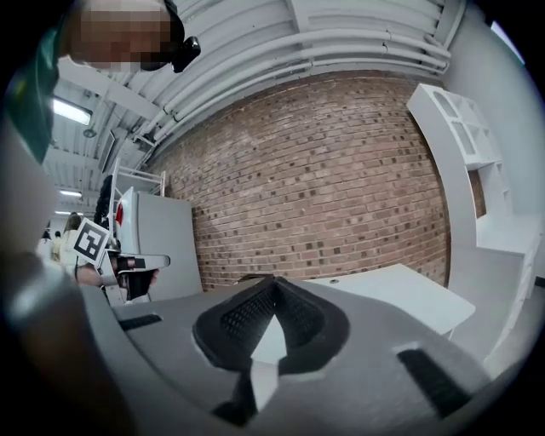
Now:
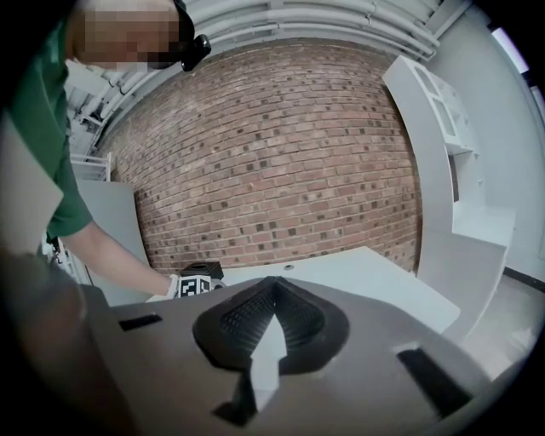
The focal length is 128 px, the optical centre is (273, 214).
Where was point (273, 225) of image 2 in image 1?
[321, 244]
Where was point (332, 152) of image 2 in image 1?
[370, 181]
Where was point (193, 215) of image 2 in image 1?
[249, 233]
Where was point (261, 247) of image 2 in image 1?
[308, 263]
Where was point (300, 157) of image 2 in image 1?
[343, 186]
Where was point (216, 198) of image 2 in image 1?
[272, 220]
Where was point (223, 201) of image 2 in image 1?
[278, 222]
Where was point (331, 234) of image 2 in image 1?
[370, 253]
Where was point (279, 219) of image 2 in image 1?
[326, 239]
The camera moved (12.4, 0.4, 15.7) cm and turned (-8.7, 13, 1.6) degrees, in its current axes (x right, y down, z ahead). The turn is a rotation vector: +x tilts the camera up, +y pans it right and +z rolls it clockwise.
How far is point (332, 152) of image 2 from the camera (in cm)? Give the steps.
Match in image 1: (370, 181)
Lens distortion: too large to triangulate
Depth by eye ~ 65.8 cm
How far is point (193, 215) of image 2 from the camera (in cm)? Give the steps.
Match in image 1: (249, 233)
Lens distortion: too large to triangulate
Depth by eye ~ 75.9 cm
